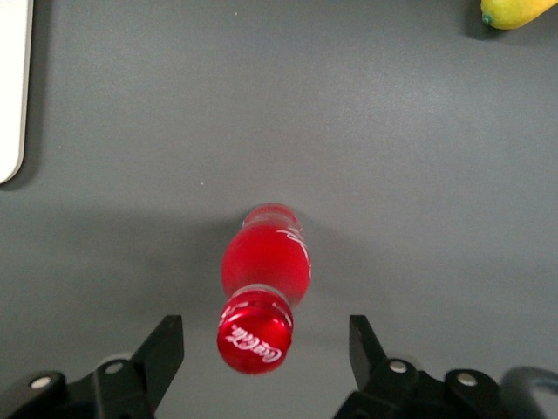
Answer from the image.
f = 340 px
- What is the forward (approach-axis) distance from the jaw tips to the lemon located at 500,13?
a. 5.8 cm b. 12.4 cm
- b.
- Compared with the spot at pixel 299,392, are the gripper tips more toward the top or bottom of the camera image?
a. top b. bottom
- a.
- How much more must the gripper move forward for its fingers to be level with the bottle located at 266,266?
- 0.7 cm
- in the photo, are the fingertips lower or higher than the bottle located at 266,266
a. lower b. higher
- a.
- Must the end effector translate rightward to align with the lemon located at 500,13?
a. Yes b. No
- a.
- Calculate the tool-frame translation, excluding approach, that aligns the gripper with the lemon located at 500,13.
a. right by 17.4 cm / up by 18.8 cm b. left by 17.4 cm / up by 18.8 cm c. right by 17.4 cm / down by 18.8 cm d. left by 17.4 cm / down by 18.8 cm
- a.
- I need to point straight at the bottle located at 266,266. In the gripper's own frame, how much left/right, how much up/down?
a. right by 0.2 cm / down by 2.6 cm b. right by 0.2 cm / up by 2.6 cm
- b.
